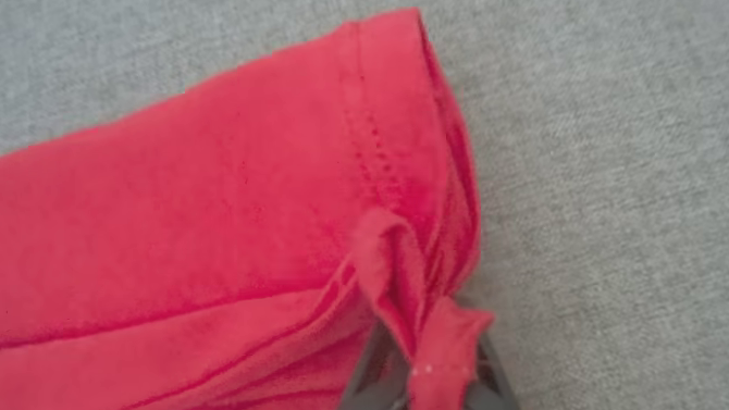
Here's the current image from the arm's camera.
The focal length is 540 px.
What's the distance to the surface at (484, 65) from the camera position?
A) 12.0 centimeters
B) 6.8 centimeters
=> A)
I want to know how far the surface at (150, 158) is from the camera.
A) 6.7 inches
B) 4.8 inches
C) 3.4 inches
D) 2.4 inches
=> B)
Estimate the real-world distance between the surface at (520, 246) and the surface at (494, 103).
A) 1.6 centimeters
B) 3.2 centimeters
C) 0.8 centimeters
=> B)
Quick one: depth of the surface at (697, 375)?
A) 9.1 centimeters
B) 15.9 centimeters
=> A)
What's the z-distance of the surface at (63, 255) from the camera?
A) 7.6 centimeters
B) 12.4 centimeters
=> B)
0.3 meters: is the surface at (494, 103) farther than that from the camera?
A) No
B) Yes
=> A)
